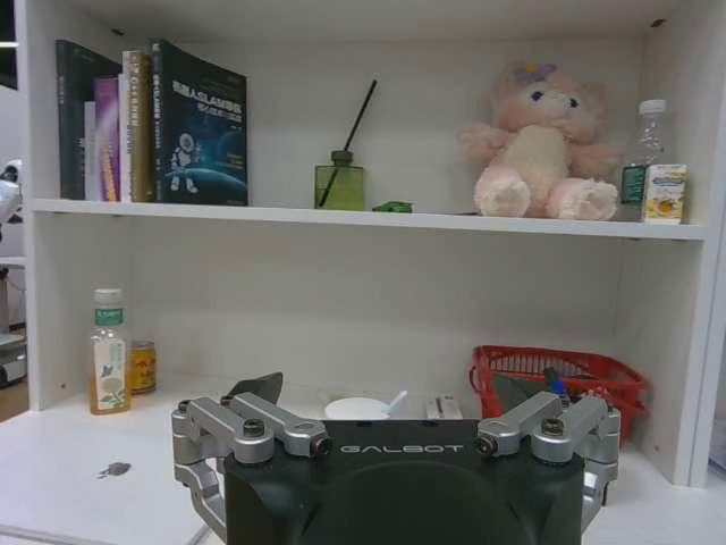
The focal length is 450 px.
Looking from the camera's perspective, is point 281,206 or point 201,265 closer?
point 281,206

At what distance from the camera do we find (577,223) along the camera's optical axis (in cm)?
57.2

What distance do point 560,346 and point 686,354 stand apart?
25.4cm

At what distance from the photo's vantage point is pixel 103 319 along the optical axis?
2.338 feet

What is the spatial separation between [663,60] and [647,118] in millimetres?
130

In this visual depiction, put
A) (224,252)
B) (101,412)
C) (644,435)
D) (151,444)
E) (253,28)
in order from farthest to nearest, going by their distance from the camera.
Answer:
1. (224,252)
2. (253,28)
3. (101,412)
4. (644,435)
5. (151,444)

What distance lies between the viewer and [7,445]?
1.991ft

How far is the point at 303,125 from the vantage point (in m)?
0.847

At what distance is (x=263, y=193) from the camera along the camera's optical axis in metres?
0.869

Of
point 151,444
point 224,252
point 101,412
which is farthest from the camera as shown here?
point 224,252

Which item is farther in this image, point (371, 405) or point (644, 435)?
point (644, 435)

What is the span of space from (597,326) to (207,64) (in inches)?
32.93

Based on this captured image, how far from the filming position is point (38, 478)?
522mm

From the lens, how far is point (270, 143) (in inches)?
33.79

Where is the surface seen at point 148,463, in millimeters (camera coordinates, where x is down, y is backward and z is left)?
(233, -557, 273)

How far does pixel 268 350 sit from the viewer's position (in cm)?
90.5

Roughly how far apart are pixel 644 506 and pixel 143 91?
90.3 cm

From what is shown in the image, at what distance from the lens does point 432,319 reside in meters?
0.851

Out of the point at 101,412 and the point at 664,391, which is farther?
the point at 101,412

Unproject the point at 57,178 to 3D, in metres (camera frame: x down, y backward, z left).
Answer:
(-0.164, -0.728, 0.506)

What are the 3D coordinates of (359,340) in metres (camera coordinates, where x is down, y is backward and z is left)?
(0.120, -0.876, 0.012)

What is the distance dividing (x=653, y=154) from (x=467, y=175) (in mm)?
290

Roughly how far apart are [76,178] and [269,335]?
437 millimetres
